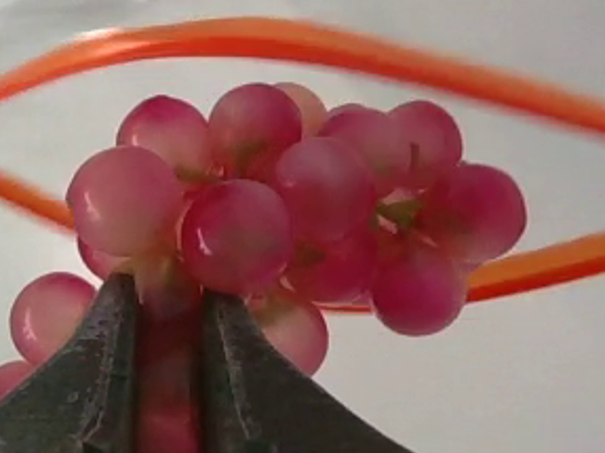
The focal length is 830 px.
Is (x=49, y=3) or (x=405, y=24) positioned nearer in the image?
(x=405, y=24)

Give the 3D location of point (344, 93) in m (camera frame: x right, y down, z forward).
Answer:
(0.018, -0.060, 0.378)

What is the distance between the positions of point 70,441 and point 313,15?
0.338 meters

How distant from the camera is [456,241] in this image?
0.158m

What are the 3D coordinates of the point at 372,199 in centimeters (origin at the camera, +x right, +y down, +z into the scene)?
(1.2, -0.5, 15.0)

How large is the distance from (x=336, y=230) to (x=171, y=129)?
1.35 inches

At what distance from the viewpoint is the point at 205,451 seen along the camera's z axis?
0.391ft

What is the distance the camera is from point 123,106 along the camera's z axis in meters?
0.416

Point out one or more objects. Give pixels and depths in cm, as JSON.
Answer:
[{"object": "grapes", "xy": [281, 188], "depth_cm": 14.1}, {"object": "zip strip", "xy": [346, 49], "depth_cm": 38.2}]

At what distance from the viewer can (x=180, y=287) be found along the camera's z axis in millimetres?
130

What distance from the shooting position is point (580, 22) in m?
0.351

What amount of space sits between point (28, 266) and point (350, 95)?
187 mm

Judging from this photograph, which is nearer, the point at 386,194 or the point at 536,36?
the point at 386,194

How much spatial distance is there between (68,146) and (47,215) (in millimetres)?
38

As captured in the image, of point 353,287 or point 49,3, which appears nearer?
point 353,287

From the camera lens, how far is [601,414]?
1.057 ft

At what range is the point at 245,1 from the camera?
404 mm

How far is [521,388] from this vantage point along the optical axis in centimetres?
33.2
